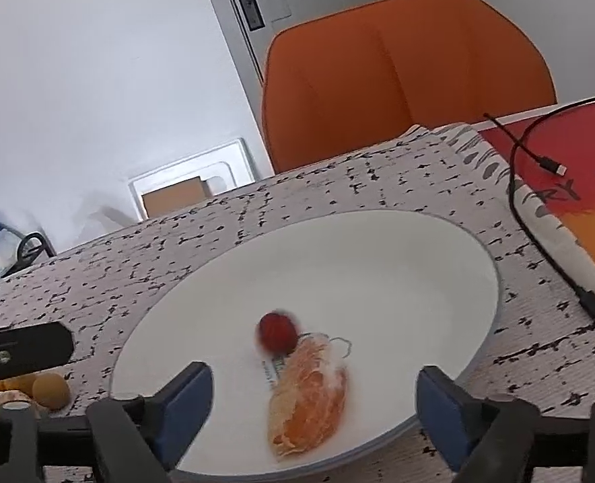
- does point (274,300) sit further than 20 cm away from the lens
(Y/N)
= Y
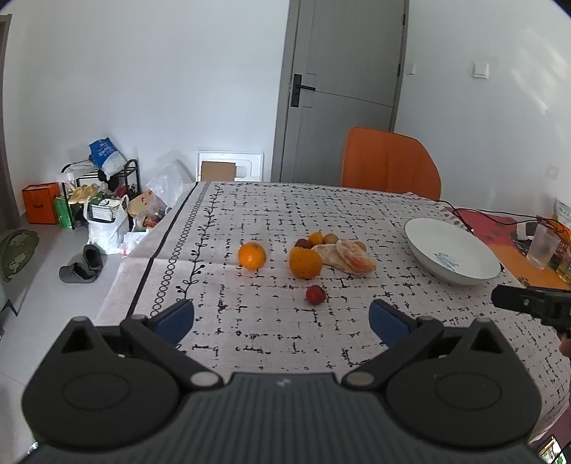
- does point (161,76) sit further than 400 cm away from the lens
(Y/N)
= N
